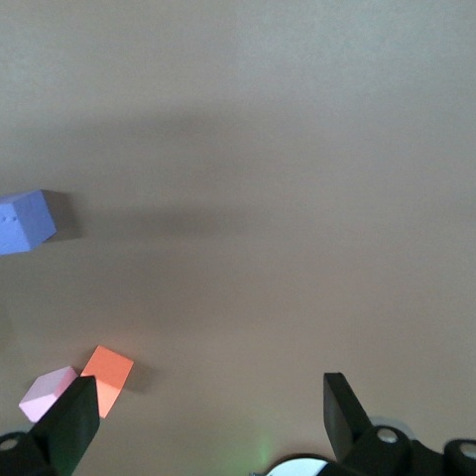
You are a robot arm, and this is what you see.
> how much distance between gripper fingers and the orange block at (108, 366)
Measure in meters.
0.450 m
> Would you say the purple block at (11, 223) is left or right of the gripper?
left
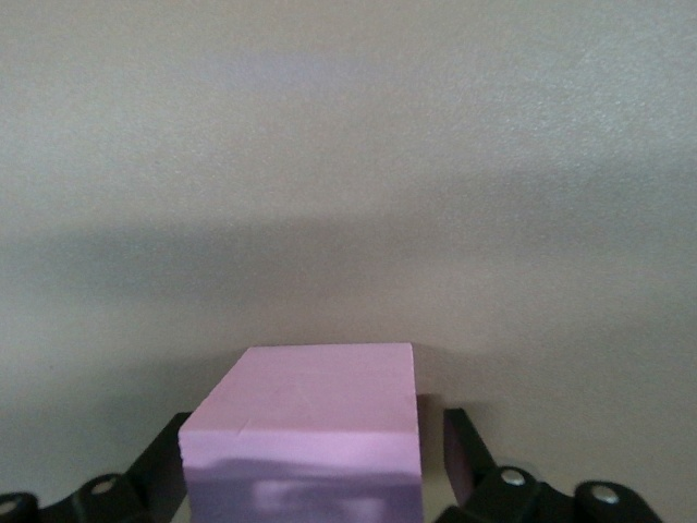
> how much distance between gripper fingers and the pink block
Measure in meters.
0.062 m
